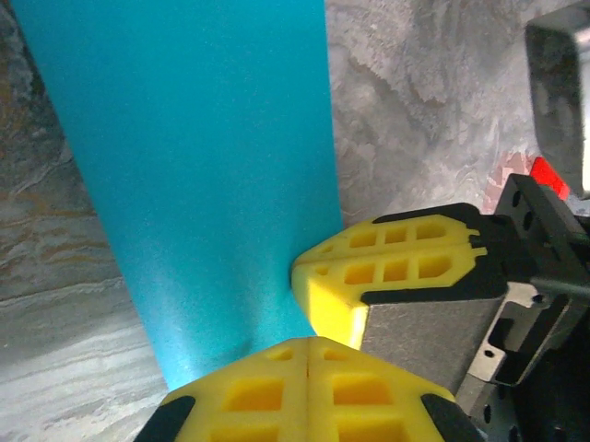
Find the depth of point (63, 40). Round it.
About 7 centimetres.

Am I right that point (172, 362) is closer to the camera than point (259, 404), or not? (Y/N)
N

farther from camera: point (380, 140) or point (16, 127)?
It would be point (380, 140).

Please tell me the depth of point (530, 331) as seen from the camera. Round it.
I'd estimate 11 centimetres.

